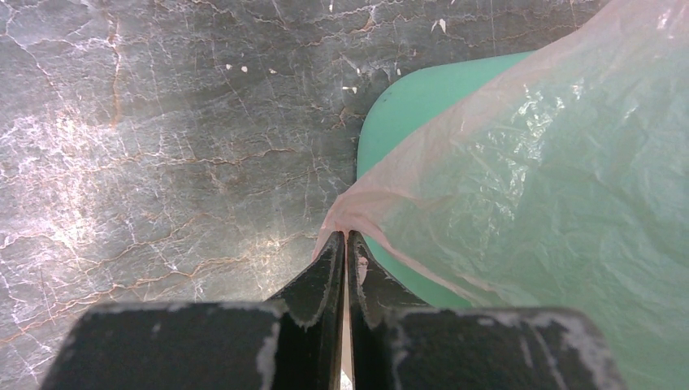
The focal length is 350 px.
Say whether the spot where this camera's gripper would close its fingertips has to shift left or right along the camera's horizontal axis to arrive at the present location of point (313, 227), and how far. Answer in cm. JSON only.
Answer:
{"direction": "left", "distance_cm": 2.0}

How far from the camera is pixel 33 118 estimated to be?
5.39 inches

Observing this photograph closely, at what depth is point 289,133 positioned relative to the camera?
187 mm

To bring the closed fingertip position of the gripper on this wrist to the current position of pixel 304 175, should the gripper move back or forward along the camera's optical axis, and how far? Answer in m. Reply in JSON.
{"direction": "forward", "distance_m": 0.047}

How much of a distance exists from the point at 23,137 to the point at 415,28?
0.196 m

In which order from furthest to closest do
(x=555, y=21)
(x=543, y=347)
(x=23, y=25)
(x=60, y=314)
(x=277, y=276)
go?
(x=555, y=21) > (x=277, y=276) > (x=60, y=314) > (x=23, y=25) > (x=543, y=347)

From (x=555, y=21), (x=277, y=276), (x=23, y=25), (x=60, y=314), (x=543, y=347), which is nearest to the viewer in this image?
(x=543, y=347)

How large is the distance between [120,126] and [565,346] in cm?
17.4

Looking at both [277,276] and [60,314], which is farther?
[277,276]

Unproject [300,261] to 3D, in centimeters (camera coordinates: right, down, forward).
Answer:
(-3.0, 3.9, 21.0)

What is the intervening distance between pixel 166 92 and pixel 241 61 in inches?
1.46

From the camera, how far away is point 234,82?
0.168 m

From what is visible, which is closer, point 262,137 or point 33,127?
point 33,127

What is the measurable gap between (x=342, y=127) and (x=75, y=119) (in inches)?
4.83

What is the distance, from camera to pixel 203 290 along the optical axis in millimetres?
187

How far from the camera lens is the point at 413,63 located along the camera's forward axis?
21.1 centimetres

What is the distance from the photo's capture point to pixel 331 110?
19.4 centimetres

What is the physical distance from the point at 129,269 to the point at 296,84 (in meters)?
0.122

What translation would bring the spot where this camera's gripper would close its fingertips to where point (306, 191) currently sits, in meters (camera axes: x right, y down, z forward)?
(-0.023, -0.021, 0.051)

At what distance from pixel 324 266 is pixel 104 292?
0.126 metres

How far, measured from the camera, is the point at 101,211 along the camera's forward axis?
0.155 meters

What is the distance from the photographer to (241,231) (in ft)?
0.616

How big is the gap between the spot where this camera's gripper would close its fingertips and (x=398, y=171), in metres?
0.059

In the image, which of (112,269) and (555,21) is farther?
(555,21)

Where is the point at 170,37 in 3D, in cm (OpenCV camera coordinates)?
(-7.8, -6.9, 15.1)

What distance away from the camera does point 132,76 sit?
148 millimetres

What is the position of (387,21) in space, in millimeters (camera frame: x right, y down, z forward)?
(21, -98, 196)
